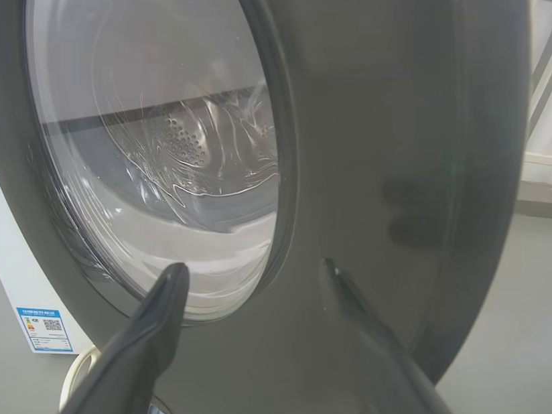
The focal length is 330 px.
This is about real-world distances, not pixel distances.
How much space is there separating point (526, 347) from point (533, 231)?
2.116 feet

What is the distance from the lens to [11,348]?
0.566m

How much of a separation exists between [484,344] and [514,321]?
0.142 meters

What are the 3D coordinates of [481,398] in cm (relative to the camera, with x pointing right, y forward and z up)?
(37.8, 61.1, -35.4)

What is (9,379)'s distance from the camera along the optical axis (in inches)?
20.39

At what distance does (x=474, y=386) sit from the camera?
0.632 metres

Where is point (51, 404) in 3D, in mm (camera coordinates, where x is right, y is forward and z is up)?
(-355, 495, -312)

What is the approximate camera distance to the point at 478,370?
666 millimetres

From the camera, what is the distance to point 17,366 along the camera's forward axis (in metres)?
0.538

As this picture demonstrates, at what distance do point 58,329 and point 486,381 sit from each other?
2.568 feet

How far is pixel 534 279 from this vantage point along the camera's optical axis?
95.8 centimetres

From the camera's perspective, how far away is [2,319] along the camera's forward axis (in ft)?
2.011

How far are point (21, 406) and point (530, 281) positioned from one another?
121.5cm

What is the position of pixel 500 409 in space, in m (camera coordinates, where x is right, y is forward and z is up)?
(0.405, 0.596, -0.366)

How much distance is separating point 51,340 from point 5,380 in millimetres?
101

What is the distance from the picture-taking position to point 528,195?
51.25 inches

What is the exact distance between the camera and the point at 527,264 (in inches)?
40.53
